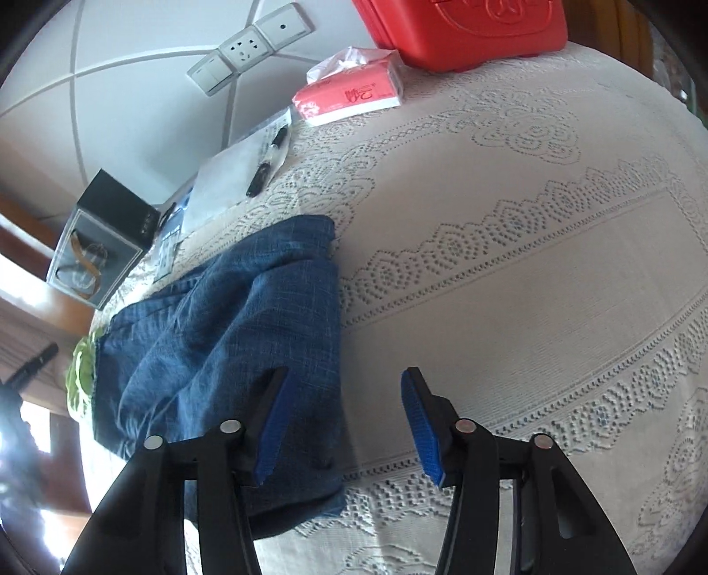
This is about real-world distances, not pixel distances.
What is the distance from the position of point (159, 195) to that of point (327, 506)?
2.496 ft

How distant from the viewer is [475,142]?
0.176 metres

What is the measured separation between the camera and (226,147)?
1.665ft

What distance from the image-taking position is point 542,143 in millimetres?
149

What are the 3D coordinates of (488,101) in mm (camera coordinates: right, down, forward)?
(136, -195, 187)

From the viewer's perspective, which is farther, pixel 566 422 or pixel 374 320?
pixel 374 320

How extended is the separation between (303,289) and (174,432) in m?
0.148

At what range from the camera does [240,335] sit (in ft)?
0.425

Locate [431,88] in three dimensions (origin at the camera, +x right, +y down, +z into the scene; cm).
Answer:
(9.3, -24.1, 22.8)

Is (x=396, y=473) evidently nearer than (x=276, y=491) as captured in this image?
No

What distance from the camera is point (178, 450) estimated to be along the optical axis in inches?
2.57

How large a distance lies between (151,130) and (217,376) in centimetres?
62.7

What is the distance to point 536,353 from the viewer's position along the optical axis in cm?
11.2

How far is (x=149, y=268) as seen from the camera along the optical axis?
34.7cm

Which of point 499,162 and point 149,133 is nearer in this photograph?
point 499,162

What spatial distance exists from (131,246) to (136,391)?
0.306m

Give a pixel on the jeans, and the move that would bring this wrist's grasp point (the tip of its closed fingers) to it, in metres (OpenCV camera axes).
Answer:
(248, 319), offset (-0.054, -0.027, 0.008)

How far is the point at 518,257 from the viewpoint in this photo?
133 mm
